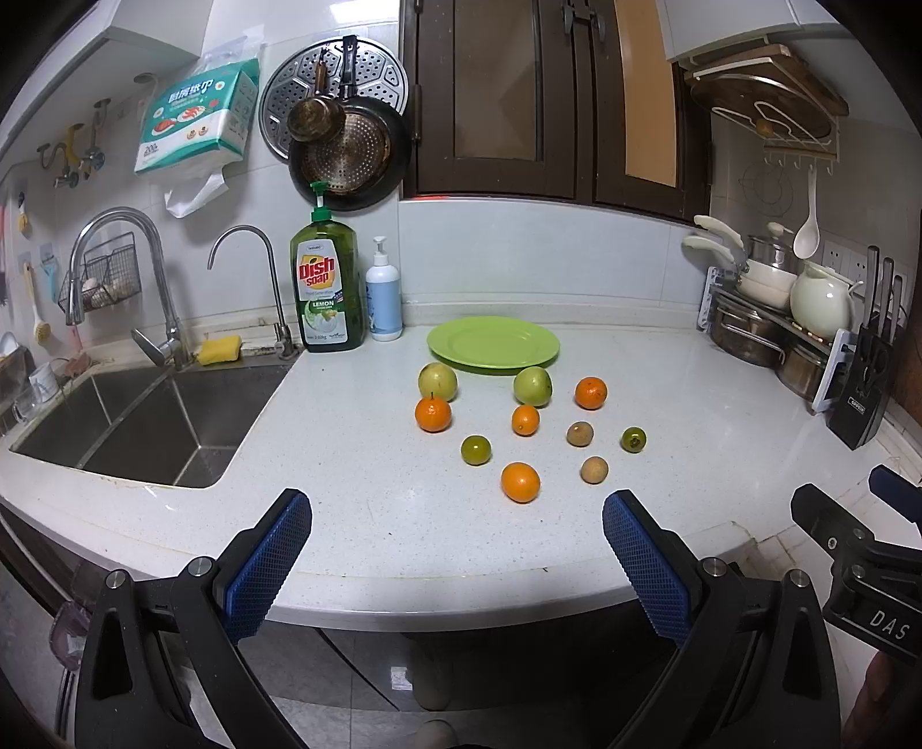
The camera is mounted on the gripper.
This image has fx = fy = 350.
Grasp planning: width of the scattered small round fruits? Use mm.
Answer: 35 mm.
Q: distance between the white speckled stone counter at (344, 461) and the round green plate at (493, 348)? Use mm.
Answer: 332 mm.
quick check: the scattered small round fruits or the white speckled stone counter closer to cam?
Answer: The scattered small round fruits.
